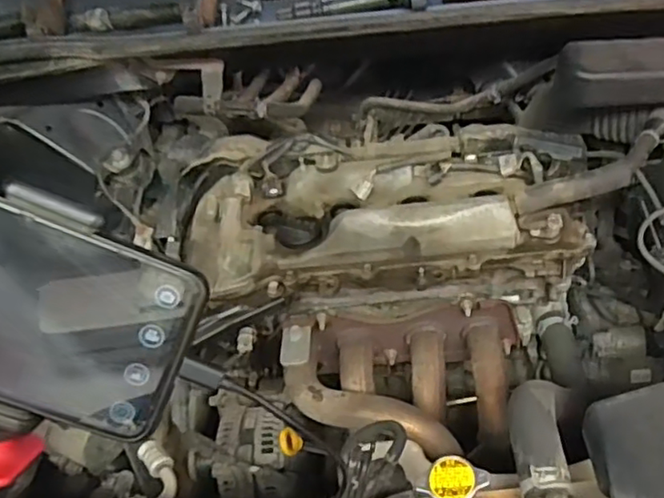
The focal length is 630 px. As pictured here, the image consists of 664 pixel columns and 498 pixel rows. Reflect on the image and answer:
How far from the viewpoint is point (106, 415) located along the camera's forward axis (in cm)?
25.3

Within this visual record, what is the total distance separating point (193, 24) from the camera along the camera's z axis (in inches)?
29.78

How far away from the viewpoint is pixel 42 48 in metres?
0.804

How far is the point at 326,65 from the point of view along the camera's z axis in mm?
1206

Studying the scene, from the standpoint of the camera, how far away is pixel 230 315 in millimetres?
787

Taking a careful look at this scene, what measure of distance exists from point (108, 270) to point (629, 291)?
959 mm

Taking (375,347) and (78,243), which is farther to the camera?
(375,347)

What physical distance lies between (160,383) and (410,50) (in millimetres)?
1038

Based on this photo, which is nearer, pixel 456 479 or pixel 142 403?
pixel 142 403

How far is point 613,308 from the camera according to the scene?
3.549 ft

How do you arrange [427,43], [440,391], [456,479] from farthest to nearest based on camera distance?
1. [427,43]
2. [440,391]
3. [456,479]

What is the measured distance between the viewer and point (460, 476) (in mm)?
496

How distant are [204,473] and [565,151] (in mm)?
666

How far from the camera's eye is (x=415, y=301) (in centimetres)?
86.0

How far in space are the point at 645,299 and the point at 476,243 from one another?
415 mm

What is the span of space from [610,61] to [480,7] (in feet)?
0.584

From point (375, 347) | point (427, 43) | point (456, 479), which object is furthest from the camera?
point (427, 43)

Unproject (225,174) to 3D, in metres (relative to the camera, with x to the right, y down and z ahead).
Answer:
(-0.144, -0.100, 0.930)

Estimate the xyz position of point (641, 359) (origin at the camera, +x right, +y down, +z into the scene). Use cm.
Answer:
(49.1, 17.3, 92.4)

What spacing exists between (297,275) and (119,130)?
0.327 m

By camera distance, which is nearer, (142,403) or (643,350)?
(142,403)

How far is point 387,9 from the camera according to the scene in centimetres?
72.3

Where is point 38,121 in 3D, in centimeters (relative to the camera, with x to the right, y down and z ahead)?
(-37.9, -16.3, 91.8)
